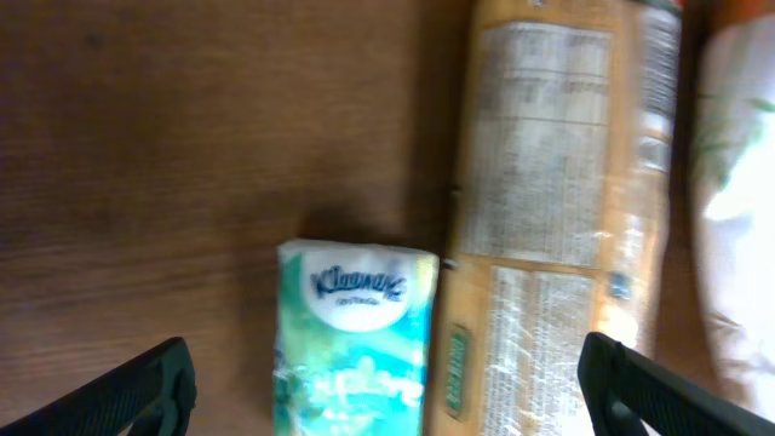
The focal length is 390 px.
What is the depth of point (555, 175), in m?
0.13
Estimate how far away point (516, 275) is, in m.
0.13
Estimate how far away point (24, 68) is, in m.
0.14
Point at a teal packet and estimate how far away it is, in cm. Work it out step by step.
Location: (356, 288)
Opposite edges: (278, 337), (428, 343)
Apparent span = √((428 - 278)² + (343 - 337)²) = 150 px
Actual span ≈ 4.8 cm
Depth = focal length · actual span / apparent span = 390 · 4.8 / 150 = 12.5 cm
